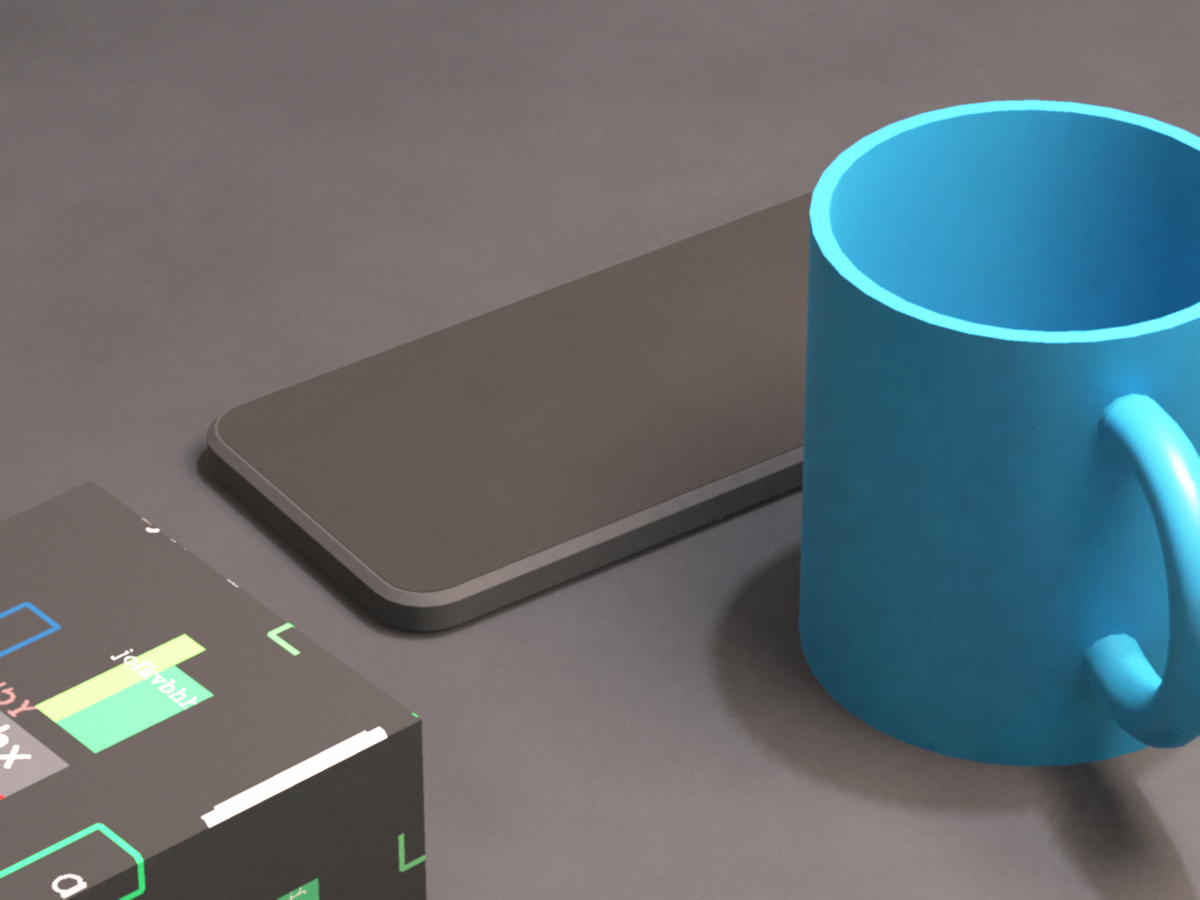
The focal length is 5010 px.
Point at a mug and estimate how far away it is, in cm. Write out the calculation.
Location: (1007, 444)
Opposite edges: (999, 101), (999, 764)
Span in pixels = 764 − 101 = 663 px
Real span ≈ 11.0 cm
Distance from the camera = focal length × real span / span in pixels = 5010 × 11.0 / 663 = 83.1 cm
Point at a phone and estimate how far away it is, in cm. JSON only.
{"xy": [543, 428], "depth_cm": 88.4}
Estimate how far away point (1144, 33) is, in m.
1.019
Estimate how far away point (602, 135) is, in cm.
98.5
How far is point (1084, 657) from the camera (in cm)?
80.5
